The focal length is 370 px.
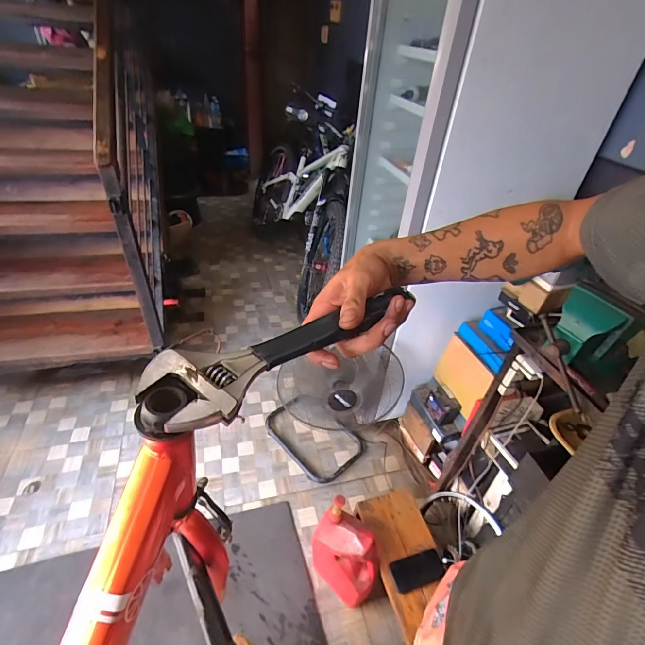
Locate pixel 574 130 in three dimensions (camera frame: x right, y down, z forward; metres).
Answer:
(0.809, -0.616, 1.183)

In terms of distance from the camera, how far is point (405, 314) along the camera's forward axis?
1.254ft

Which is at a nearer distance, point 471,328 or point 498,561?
point 498,561

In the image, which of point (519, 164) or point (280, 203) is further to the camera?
point (280, 203)

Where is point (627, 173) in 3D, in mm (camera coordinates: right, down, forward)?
(1074, -524, 1297)

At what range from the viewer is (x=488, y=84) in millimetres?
914

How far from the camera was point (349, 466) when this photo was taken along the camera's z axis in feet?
5.21

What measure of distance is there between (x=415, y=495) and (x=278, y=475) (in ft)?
1.93

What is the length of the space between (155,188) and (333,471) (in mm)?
1617

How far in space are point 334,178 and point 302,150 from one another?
0.43m

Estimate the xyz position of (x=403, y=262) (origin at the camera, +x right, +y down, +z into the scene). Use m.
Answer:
(0.095, -0.070, 0.429)

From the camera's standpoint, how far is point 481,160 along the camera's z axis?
116.9 centimetres

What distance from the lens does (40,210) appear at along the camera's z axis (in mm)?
1651

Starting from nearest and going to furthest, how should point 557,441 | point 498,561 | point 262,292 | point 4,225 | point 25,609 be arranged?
1. point 498,561
2. point 557,441
3. point 25,609
4. point 4,225
5. point 262,292

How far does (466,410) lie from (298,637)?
3.039ft

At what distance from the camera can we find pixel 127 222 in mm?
1254

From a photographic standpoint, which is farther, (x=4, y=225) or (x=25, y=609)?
(x=4, y=225)

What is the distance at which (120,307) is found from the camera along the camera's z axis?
5.991ft

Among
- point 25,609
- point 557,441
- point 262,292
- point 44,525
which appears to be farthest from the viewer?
point 262,292

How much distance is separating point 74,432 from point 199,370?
1.65 metres

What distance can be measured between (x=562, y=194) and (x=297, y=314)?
5.058 feet

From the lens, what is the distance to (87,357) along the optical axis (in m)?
1.67

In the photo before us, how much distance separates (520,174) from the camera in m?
1.23
